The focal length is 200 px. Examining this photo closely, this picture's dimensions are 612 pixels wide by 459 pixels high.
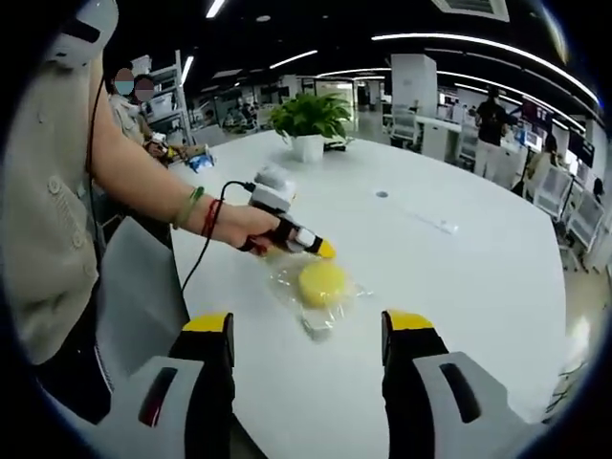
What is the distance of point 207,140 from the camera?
2.510 metres

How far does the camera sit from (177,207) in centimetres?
24.7

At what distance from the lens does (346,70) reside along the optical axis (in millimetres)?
4375

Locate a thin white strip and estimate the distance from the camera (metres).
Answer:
(435,224), 0.456 metres

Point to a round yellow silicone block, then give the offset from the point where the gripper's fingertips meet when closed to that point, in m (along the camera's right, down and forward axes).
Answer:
[323,283], offset (0.014, 0.035, 0.180)

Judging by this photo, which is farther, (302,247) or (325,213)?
(325,213)

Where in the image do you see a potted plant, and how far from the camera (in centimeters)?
(311, 120), 76.5 centimeters

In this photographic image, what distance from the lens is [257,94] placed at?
4894 mm

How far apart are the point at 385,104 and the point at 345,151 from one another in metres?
4.797

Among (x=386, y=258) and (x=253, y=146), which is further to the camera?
(x=253, y=146)

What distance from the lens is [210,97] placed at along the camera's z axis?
4475 millimetres

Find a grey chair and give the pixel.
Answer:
(134, 287)

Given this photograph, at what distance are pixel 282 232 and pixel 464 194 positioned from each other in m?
0.675

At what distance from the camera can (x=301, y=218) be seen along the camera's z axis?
0.534 meters

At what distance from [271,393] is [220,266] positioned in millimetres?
291

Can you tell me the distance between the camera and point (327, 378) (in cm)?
21.6

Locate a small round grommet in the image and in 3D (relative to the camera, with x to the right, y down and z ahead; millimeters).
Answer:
[382,193], at (240, -103, 606)

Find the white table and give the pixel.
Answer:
[459, 276]

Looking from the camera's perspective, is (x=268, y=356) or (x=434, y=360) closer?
(x=434, y=360)

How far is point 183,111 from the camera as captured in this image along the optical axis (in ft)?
5.494

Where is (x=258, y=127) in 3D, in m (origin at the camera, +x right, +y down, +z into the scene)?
(-1.422, -2.880, 5.300)

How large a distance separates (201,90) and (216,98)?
22.87 inches

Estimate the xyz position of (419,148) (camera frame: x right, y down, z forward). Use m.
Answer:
(1.786, -1.234, 2.698)
